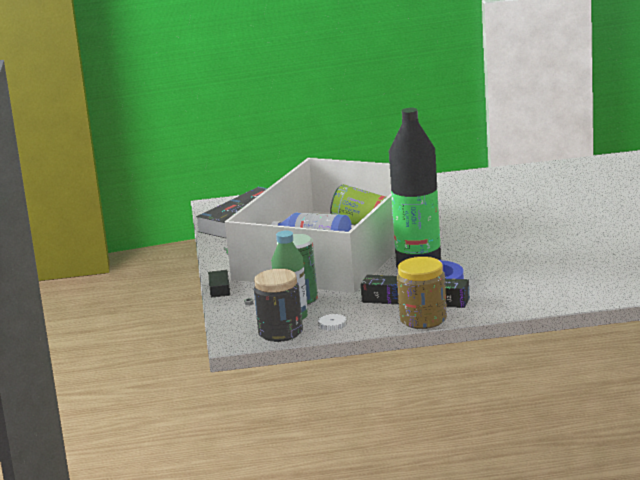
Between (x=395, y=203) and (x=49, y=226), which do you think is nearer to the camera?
(x=395, y=203)

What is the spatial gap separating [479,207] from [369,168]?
0.819 feet

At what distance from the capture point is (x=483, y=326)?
2705 millimetres

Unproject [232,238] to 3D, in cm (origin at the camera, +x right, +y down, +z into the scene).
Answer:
(-16.7, -0.3, 294.6)

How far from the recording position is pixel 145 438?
4.242m

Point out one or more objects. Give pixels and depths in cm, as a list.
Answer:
- jar [421, 293]: 267.5 cm
- gear [332, 322]: 273.8 cm

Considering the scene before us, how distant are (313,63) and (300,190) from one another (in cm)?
235.3

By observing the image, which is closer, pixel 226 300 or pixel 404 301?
pixel 404 301

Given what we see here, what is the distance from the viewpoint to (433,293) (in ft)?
8.790

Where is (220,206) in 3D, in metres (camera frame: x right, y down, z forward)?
(-0.211, -0.071, 3.269)

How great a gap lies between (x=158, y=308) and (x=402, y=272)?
248.3 centimetres

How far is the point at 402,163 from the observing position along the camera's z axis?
2.864m

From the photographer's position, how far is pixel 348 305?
2826 mm

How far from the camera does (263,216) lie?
3.078 m

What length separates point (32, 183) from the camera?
17.172 ft

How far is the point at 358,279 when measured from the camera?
2888mm

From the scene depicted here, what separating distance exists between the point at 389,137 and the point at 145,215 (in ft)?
3.082
